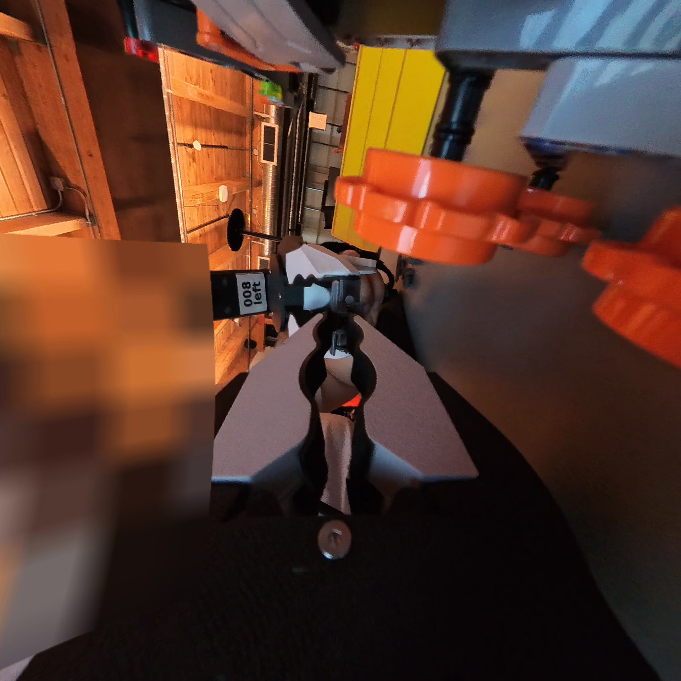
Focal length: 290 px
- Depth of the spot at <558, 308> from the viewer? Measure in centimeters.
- 9.4 cm.
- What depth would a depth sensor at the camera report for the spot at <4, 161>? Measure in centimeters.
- 216.7 cm from the camera.
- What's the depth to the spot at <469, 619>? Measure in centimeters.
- Maybe 4.1 cm.
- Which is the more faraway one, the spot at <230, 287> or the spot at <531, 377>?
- The spot at <230, 287> is farther.
